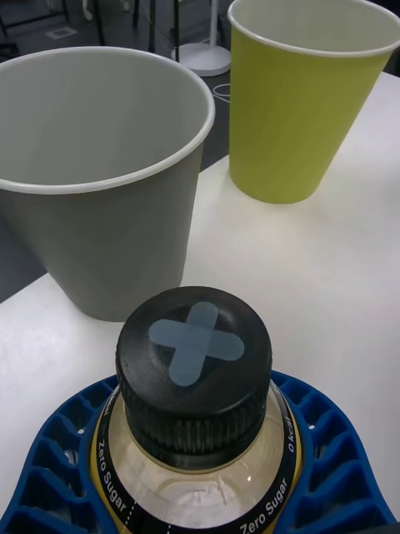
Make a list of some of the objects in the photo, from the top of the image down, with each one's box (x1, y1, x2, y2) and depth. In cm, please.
green paper cup: [228, 0, 400, 203], 34.6 cm
white round stand base: [179, 43, 231, 77], 240.7 cm
gray paper cup: [0, 47, 214, 321], 39.0 cm

